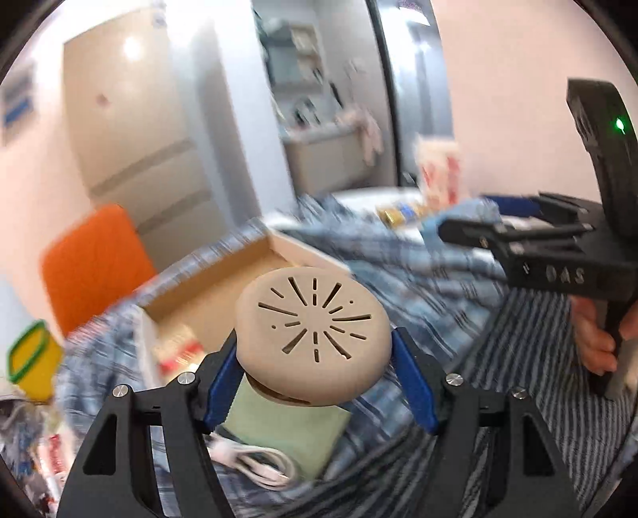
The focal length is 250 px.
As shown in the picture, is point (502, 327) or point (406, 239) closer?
point (502, 327)

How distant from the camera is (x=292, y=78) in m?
1.49

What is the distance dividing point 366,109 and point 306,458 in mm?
2011

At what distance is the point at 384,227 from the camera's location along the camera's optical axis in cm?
38.9

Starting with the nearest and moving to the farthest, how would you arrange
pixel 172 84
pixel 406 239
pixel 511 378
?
1. pixel 511 378
2. pixel 406 239
3. pixel 172 84

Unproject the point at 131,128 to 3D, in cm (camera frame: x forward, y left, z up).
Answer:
(63.9, 73.3, 54.3)

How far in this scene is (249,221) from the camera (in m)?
1.50

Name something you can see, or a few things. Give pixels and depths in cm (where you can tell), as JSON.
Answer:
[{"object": "pale green cloth", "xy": [290, 428], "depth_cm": 15.3}, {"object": "white cable", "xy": [255, 466]}]

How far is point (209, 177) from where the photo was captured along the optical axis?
144.5cm

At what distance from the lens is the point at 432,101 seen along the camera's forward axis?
8.045ft

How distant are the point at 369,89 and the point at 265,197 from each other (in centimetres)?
131.0

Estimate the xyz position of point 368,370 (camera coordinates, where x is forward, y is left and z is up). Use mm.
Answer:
(94, -21, -43)

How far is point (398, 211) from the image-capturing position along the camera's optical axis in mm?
410

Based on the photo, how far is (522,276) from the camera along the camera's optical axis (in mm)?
85

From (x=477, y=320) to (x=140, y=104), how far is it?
1.19 meters

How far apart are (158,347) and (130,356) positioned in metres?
0.08

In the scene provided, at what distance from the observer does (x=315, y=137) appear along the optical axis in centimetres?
135.7

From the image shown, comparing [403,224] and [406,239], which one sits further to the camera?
[403,224]
